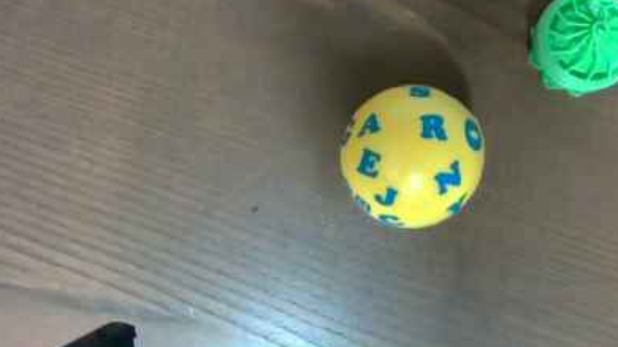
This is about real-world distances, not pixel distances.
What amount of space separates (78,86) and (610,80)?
0.28 m

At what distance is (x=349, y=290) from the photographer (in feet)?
0.89

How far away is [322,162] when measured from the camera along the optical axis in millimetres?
276

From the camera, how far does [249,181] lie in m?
0.28

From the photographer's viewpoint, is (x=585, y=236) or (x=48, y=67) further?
(x=48, y=67)

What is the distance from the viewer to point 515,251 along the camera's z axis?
263mm

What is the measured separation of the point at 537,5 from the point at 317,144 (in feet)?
0.47

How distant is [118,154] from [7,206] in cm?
6.4

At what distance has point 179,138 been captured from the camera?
0.28 meters

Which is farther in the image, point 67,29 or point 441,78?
point 67,29

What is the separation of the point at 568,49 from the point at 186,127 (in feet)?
0.66

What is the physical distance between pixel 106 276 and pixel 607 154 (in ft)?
0.90

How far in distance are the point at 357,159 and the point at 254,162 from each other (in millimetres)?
76

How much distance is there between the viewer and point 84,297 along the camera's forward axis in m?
0.28

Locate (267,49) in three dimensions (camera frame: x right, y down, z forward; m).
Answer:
(-0.022, -0.067, 0.283)

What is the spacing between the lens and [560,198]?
0.26 meters

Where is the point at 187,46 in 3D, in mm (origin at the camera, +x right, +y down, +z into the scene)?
(-64, -68, 287)

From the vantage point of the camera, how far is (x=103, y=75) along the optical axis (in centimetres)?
29.1

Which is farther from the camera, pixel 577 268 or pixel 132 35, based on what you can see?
pixel 132 35

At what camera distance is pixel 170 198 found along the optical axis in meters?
0.28

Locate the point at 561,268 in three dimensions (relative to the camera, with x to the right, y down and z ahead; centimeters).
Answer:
(13.5, 5.1, 26.0)
